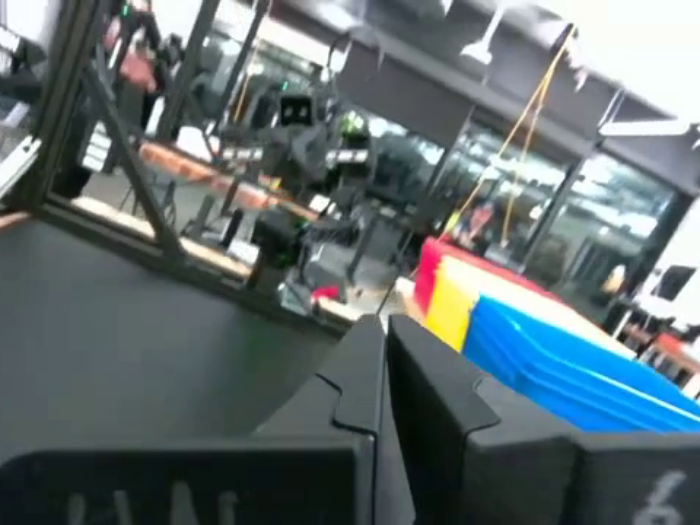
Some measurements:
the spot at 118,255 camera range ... 0.694 m
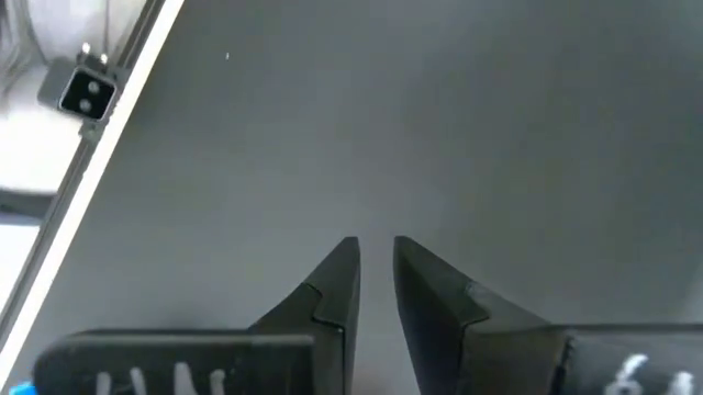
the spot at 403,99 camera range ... 0.322 m
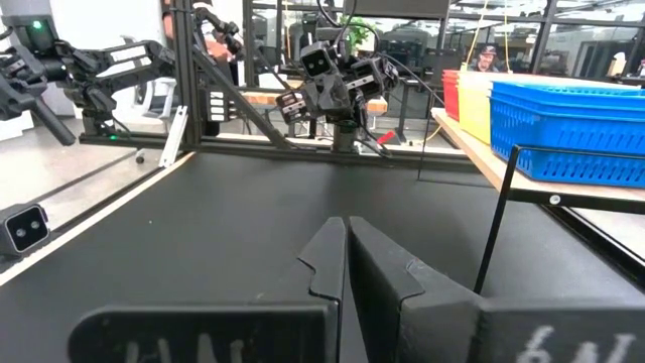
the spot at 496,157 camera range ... 0.326 m
